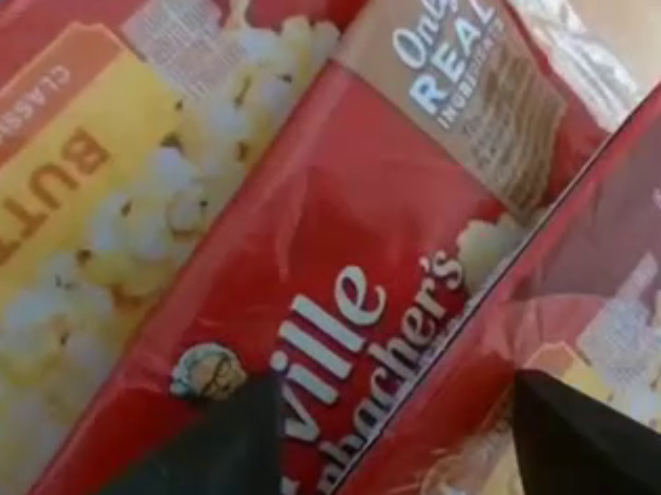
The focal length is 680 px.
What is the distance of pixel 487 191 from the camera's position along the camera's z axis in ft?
0.38

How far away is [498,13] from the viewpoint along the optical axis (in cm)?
11.8

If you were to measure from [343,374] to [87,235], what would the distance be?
45 mm

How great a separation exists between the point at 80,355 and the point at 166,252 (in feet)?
0.07

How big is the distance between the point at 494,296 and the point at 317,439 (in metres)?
0.04

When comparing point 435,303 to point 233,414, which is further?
point 435,303

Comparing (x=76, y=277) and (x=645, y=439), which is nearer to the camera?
(x=645, y=439)

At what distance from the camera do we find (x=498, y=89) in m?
0.12

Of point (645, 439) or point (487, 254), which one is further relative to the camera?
point (487, 254)

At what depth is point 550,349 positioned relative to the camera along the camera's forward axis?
10.7 centimetres

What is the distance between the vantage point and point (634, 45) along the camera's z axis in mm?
160

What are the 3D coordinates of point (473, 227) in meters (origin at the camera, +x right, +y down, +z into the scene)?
(0.024, -0.003, 0.113)

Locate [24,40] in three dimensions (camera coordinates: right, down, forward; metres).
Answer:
(-0.046, -0.031, 0.104)

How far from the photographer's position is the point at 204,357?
0.327 ft

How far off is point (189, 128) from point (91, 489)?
5.6 cm

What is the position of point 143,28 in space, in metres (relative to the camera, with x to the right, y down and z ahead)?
(-0.029, -0.034, 0.108)

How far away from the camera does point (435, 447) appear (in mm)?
101

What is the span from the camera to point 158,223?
0.349 feet

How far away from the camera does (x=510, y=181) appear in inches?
4.60

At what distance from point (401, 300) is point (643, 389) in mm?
45

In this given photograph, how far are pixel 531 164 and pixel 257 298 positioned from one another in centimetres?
5.4
